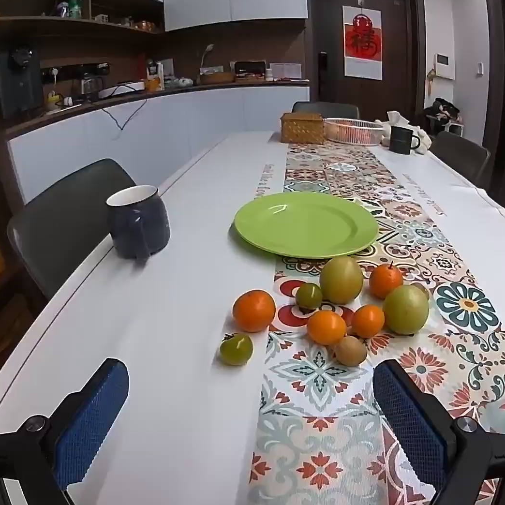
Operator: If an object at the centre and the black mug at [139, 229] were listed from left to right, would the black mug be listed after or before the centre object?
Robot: before
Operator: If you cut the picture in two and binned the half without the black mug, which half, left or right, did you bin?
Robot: right
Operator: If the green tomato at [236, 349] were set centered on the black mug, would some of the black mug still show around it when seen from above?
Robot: yes
